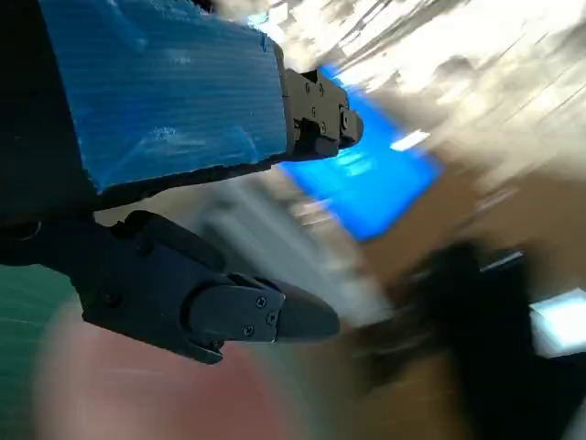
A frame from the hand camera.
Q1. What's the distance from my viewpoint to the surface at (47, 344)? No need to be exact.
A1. Roughly 28cm

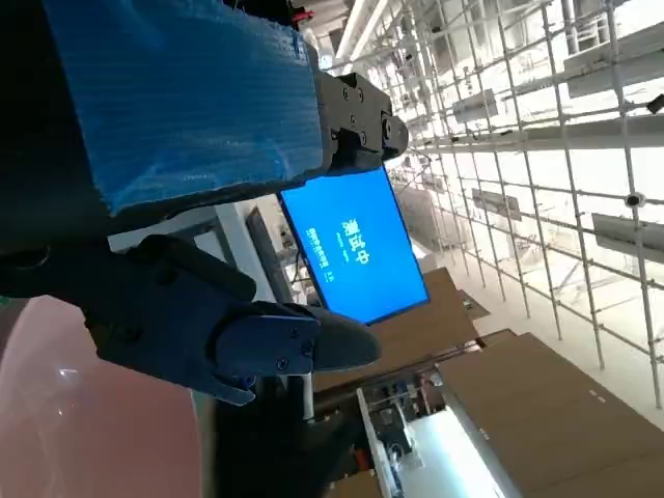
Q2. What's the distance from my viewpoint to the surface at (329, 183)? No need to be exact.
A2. Roughly 135cm

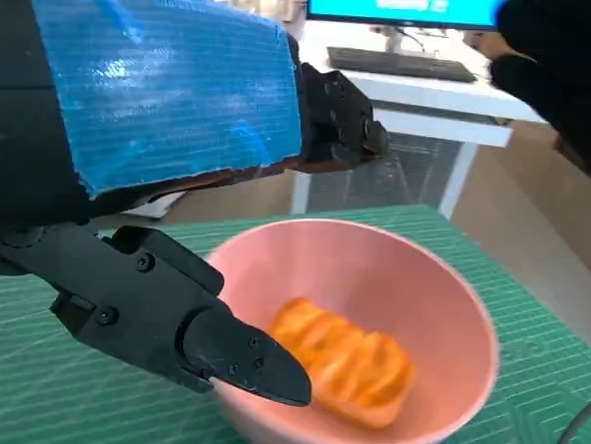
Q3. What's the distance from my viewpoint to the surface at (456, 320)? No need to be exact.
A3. Roughly 28cm

